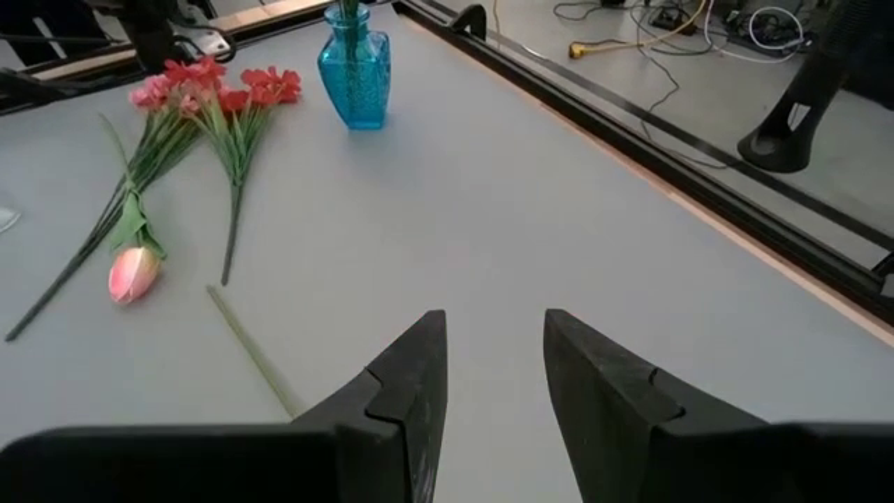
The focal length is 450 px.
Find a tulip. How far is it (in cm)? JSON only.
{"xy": [137, 263], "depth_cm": 38.3}
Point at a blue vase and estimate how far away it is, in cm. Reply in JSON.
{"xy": [355, 56], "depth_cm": 47.9}
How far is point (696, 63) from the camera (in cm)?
266.1
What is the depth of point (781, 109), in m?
1.839
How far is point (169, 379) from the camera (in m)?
0.341
